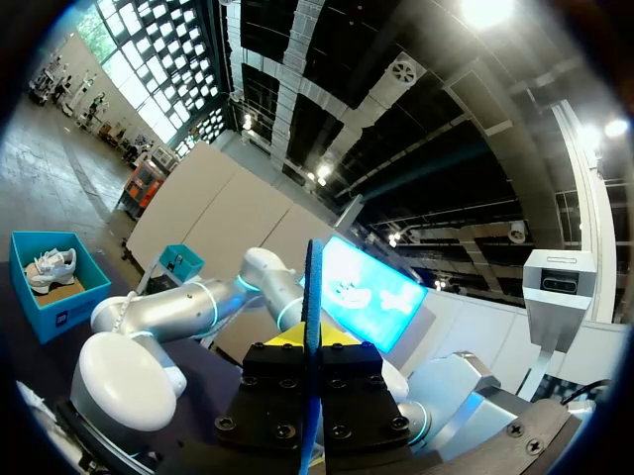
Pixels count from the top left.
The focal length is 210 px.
Question: Measure how much further back the surface at <479, 278> is relative to the surface at <217, 247>. A rough figure will do. Reply in plain English.
Answer: The additional distance from the camera to the surface at <479, 278>, beyond the surface at <217, 247>, is 4.3 m.

Question: Tell me which of the surface at <237, 184> and the surface at <199, 116> sits nearer to the lens. Reply in plain English.
Answer: Of the two, the surface at <237, 184> and the surface at <199, 116>, the one nearest the camera is the surface at <237, 184>.

Question: Please compute the straight-line distance between the surface at <384, 235> and the surface at <479, 278>. A rough figure will do. Reply in plain English.
Answer: distance from the surface at <384, 235> to the surface at <479, 278> is roughly 4.5 m

Question: Can you see whether the surface at <289, 223> or the surface at <486, 222> is farther from the camera? Reply in plain English.
Answer: Between the surface at <289, 223> and the surface at <486, 222>, the more distant from the lens is the surface at <486, 222>.

Question: What's the camera depth reading for the surface at <384, 235>? A rough figure will do. Reply in plain English.
Answer: Seen from the camera, the surface at <384, 235> lies at a depth of 8.5 m.

Question: need distance the surface at <237, 184> to the surface at <217, 247>
A rough figure will do. Reply in plain English.
Answer: The straight-line distance between the surface at <237, 184> and the surface at <217, 247> is 0.7 m.

